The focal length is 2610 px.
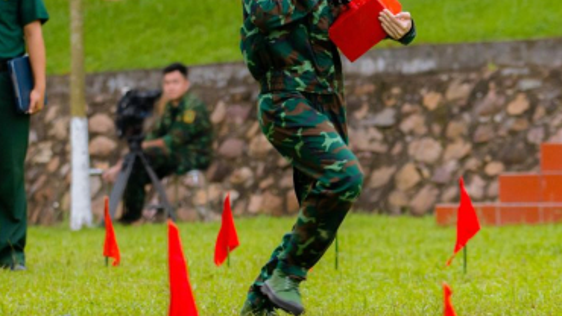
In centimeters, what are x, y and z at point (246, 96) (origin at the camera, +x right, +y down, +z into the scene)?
(-42, -75, 3184)

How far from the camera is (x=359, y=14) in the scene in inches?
458

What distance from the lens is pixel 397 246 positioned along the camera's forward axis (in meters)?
20.5

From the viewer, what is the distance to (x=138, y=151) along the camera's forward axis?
26863 mm

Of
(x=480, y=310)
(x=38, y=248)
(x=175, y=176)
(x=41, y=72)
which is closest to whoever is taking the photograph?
(x=480, y=310)

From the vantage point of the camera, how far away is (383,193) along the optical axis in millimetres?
29839

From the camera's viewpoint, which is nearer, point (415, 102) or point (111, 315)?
point (111, 315)

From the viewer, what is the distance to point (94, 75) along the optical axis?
1321 inches

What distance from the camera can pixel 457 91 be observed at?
30.1m

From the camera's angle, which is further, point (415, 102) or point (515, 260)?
point (415, 102)

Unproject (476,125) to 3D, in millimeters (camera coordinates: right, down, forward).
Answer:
(2208, -369, 29542)

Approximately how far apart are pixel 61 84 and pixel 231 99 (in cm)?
296

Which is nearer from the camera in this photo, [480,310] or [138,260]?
[480,310]

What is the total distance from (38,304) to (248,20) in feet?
7.85

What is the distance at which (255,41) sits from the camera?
12.0m

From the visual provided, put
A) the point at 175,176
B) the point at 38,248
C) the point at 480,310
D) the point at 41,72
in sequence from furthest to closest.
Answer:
the point at 175,176 → the point at 38,248 → the point at 41,72 → the point at 480,310

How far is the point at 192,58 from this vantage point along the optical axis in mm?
33871

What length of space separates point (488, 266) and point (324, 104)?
16.5 feet

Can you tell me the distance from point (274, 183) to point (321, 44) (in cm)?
1874

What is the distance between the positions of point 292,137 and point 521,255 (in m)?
6.89

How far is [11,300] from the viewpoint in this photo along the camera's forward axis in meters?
13.7

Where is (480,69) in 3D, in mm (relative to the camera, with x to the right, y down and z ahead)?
(2298, -1022, 30049)

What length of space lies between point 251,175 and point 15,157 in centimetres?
1392
